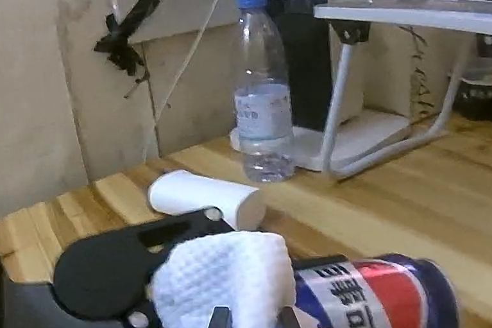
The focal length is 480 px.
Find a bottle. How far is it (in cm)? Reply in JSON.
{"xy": [262, 85], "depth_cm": 52.3}
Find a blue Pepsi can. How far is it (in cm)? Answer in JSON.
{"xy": [398, 302], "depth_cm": 18.7}
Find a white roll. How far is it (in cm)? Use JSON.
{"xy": [177, 192], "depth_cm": 49.7}
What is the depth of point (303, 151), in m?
0.60
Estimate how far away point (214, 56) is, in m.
0.71
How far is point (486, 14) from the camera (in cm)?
31.3
